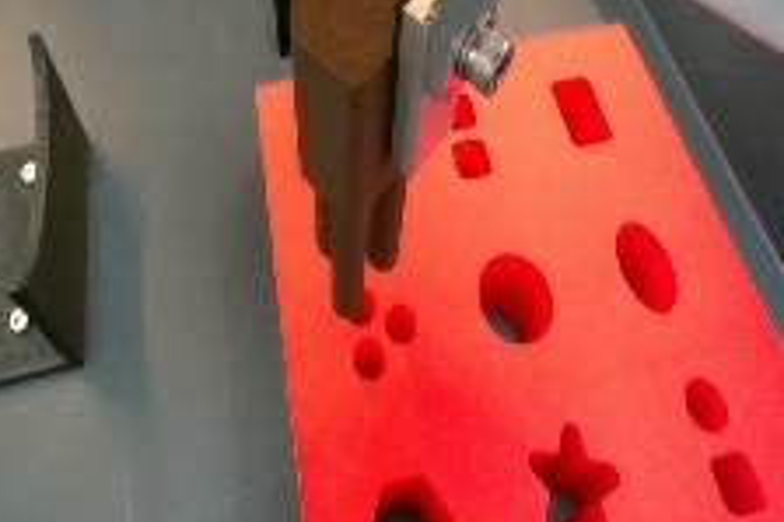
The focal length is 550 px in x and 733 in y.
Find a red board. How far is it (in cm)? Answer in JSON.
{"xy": [638, 383], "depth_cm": 24.2}
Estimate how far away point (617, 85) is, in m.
0.311
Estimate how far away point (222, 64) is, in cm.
38.3
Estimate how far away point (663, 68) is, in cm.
38.1
